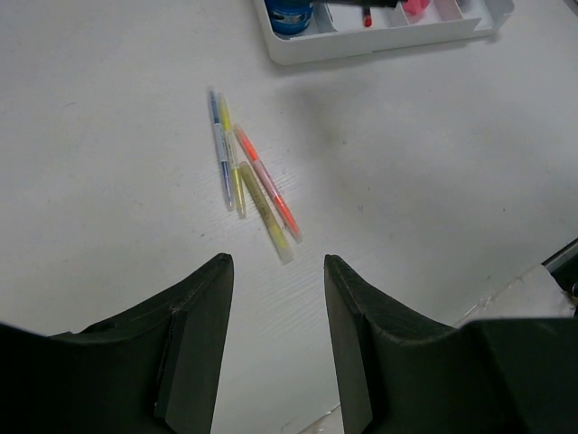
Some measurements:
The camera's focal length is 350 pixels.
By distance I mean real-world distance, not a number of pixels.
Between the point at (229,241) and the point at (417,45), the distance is thirty-six centimetres.
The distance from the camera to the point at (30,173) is thirty-six centimetres.
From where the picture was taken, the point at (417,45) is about forty-seven centimetres away.
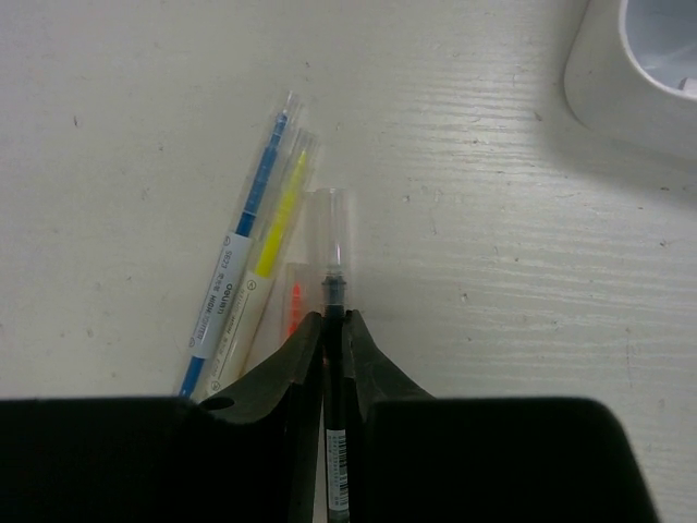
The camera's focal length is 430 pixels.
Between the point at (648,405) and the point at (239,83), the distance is seventeen centimetres.
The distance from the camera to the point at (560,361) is fourteen centimetres.
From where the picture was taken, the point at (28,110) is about seventeen centimetres away.
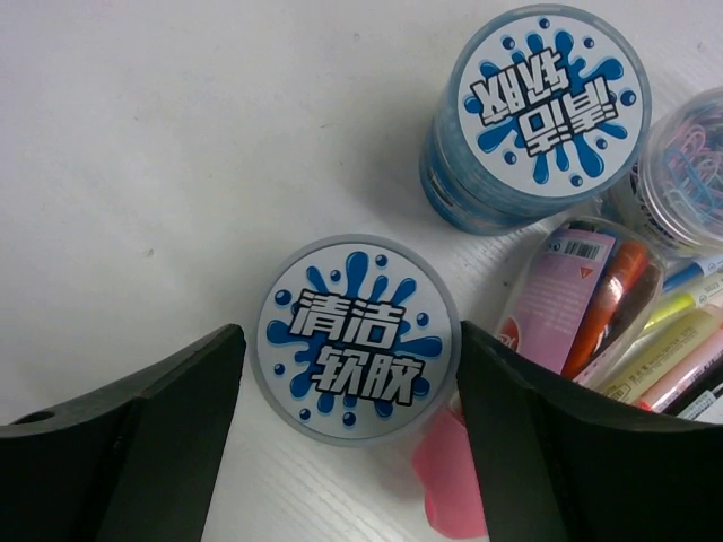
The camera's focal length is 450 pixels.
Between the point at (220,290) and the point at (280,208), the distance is five centimetres.
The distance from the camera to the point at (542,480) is eight centimetres.
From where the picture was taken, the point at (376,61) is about twenty-one centimetres away.
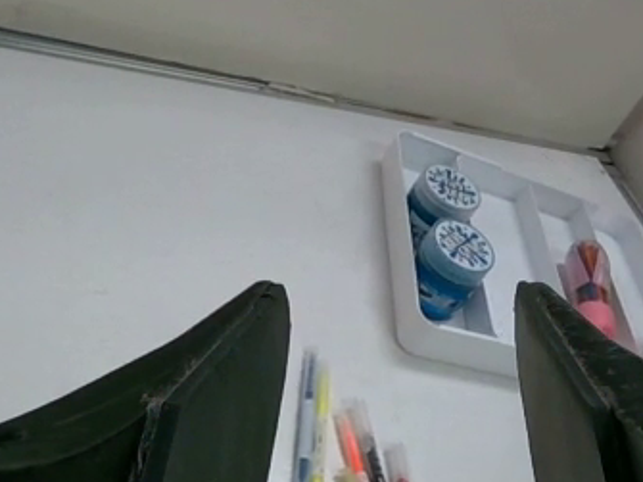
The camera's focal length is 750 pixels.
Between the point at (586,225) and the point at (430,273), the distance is thirty-one centimetres.
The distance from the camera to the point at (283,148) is seventy-six centimetres.
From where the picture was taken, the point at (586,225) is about eighty-six centimetres away.
